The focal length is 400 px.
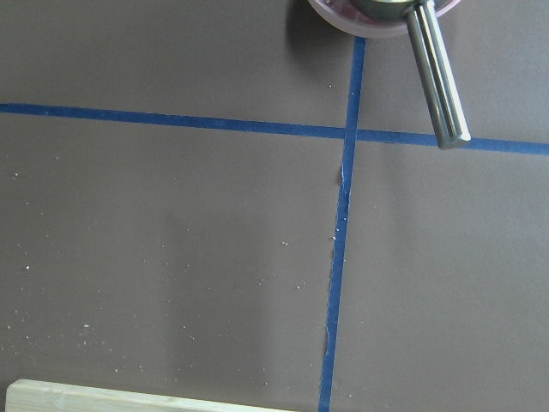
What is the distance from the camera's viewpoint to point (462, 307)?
0.35 metres

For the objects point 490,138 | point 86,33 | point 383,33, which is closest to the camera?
point 383,33

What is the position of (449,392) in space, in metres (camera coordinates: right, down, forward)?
(0.156, 0.168, 0.355)

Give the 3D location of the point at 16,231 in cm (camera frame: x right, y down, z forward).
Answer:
(-25.0, 2.6, 38.1)

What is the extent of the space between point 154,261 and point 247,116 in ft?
0.53

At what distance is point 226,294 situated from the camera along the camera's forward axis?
36.8 cm

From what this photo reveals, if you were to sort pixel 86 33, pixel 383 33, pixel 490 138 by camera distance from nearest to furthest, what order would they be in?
pixel 383 33 → pixel 490 138 → pixel 86 33

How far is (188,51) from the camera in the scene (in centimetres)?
36.7

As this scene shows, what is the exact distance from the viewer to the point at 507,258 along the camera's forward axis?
1.146 ft

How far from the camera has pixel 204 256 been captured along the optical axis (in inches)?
14.52

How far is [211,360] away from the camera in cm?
37.0

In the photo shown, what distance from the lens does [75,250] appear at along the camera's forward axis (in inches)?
14.86

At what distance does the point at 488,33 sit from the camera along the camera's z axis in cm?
34.7

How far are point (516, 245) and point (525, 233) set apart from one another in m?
0.01

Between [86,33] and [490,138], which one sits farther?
[86,33]

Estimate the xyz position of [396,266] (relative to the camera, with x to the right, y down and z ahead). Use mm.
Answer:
(109, 56, 356)

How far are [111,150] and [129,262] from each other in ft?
0.35

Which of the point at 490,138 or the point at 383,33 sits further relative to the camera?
the point at 490,138

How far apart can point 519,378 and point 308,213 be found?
0.778ft

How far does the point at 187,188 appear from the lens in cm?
36.9

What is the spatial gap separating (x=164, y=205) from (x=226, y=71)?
136mm

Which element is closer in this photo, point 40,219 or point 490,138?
point 490,138

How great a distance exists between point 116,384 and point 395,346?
0.865 ft
